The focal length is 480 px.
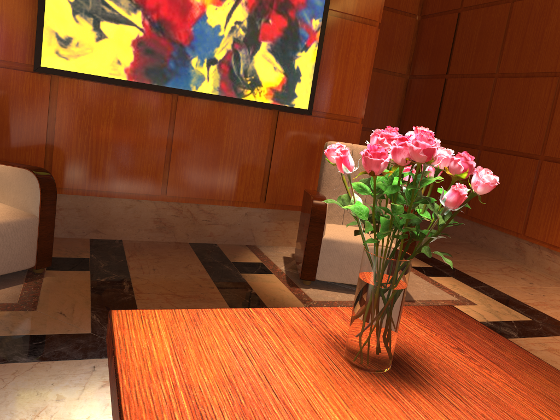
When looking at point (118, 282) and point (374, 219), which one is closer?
point (374, 219)

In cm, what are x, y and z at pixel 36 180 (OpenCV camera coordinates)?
(-134, -5, 266)

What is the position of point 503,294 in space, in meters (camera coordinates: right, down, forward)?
(1.73, 0.80, 3.75)

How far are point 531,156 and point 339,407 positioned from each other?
15.1ft

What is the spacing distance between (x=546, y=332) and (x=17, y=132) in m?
3.68

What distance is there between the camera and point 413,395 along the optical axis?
1098mm

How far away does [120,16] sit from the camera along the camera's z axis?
323 cm

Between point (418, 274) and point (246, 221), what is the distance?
1460 millimetres

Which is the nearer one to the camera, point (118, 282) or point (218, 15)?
point (118, 282)

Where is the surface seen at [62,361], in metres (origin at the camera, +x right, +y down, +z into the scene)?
(-0.88, 0.69, 1.95)

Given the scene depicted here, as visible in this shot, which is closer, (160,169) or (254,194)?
(160,169)

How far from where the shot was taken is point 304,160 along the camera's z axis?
13.2 ft

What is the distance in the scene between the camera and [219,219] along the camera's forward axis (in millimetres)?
3883

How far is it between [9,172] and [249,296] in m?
1.55

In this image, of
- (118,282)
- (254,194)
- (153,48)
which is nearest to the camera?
(118,282)

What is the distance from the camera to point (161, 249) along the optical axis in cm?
355

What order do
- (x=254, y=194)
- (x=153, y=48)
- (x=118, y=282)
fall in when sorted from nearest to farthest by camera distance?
(x=118, y=282) < (x=153, y=48) < (x=254, y=194)

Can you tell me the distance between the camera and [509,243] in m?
5.04

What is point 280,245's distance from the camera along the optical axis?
163 inches

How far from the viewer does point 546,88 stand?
15.5 ft

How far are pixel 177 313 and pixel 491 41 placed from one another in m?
5.26

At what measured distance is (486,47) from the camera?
5483 millimetres

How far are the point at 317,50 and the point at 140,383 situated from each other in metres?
3.22
